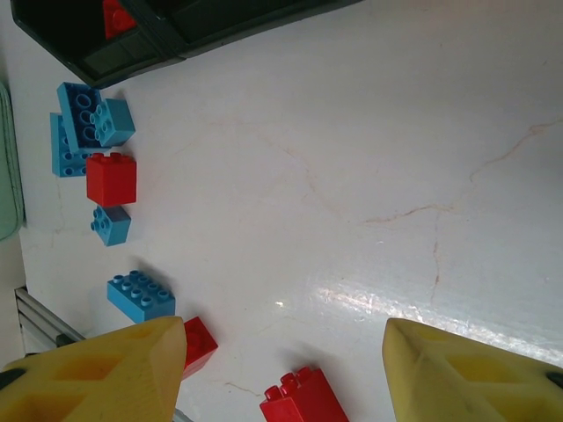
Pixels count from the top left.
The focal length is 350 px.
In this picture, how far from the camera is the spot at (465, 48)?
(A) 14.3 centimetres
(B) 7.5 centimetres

A

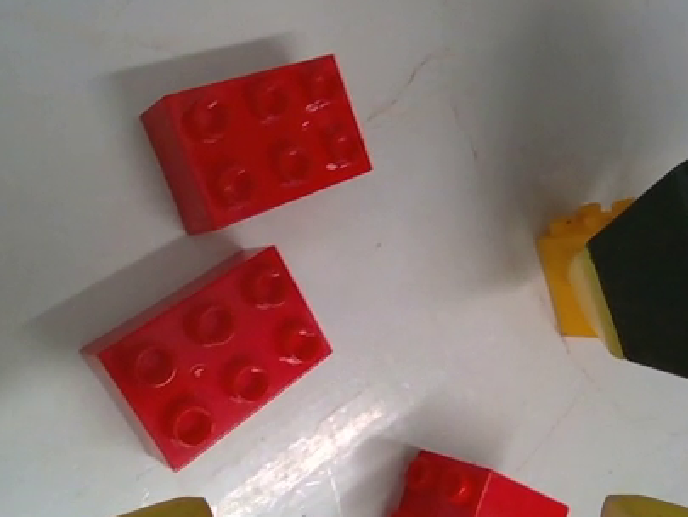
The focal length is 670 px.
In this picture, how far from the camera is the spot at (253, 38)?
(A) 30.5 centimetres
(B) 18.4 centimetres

B

